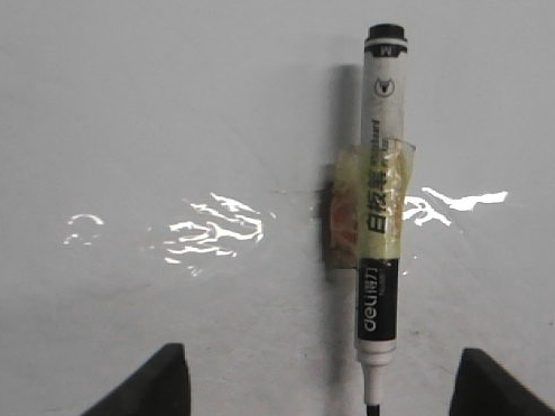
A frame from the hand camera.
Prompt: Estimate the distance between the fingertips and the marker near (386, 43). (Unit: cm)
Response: approximately 12.2 cm

